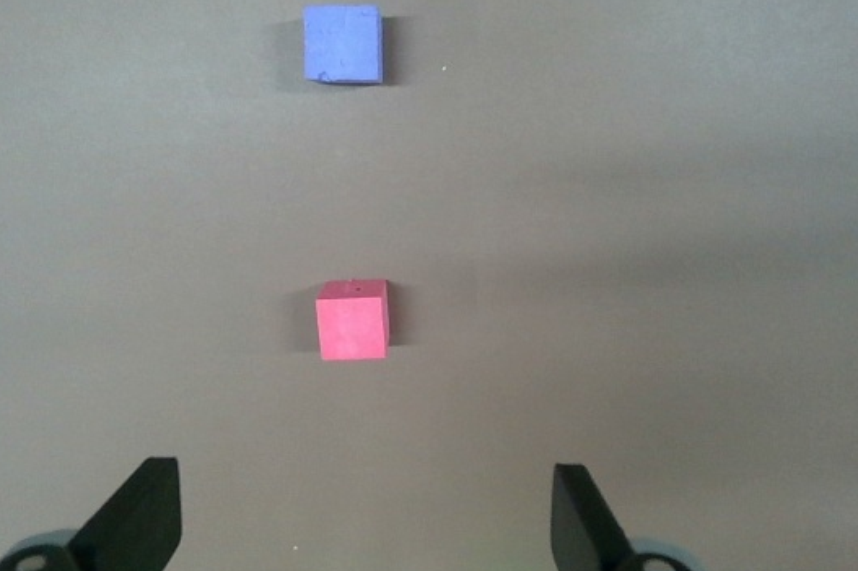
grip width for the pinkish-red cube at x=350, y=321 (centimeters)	6.6
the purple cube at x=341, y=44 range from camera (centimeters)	51.8
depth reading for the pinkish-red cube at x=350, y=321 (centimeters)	57.3
